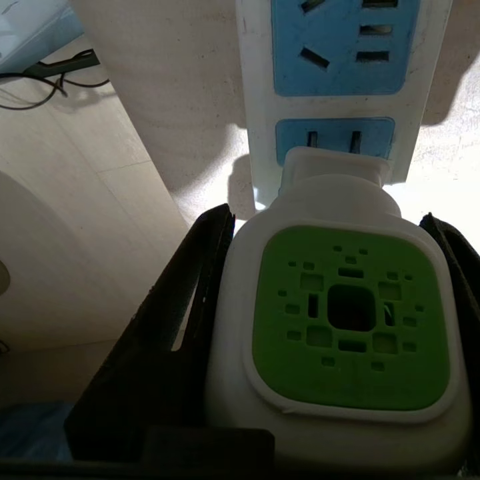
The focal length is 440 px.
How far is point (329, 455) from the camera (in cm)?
7.0
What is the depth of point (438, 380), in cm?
7.8
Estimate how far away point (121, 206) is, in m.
1.306
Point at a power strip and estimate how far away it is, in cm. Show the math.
Location: (338, 87)
Opposite edges: (244, 103), (426, 103)
Apparent size = 426 - 244 = 182 px
True size ≈ 5.3 cm
Distance from the camera = focal length × true size / apparent size = 440 × 5.3 / 182 = 12.8 cm
